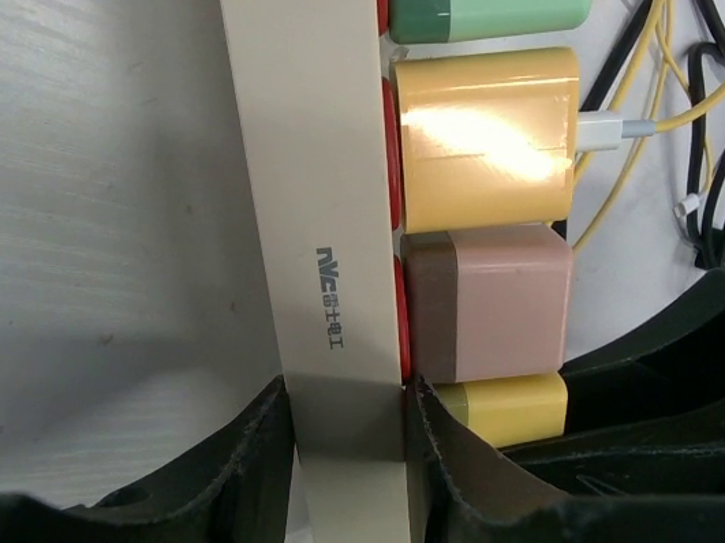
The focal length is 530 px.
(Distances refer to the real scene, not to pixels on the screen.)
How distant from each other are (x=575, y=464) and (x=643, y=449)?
0.020m

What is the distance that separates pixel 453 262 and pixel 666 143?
25.7 centimetres

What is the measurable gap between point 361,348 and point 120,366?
0.068 meters

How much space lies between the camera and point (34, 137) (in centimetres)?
11.8

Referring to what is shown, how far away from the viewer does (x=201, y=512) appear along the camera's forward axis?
0.065m

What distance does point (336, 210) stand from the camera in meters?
0.116

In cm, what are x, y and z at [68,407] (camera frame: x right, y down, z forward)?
(-7.6, 3.5, 13.9)

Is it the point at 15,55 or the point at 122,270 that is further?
the point at 122,270

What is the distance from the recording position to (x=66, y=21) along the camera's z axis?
0.381 ft

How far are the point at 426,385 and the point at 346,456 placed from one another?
0.091 feet

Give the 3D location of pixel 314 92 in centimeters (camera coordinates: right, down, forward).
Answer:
(-1.0, -3.6, 10.9)

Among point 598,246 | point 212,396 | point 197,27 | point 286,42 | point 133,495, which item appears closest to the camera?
point 133,495

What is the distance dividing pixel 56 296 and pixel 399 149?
90 mm

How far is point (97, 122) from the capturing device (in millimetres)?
125

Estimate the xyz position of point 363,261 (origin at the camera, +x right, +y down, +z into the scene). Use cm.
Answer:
(0.0, -0.2, 12.0)

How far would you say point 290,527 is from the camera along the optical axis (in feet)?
0.678

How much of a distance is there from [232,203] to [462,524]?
0.376ft

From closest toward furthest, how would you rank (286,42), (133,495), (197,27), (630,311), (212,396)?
(133,495) < (286,42) < (197,27) < (212,396) < (630,311)

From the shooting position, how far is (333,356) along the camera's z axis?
0.126 meters

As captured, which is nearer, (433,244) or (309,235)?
(309,235)

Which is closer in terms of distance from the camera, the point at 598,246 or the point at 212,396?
the point at 212,396

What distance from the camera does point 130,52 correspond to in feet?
0.411

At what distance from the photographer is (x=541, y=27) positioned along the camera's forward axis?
125 mm
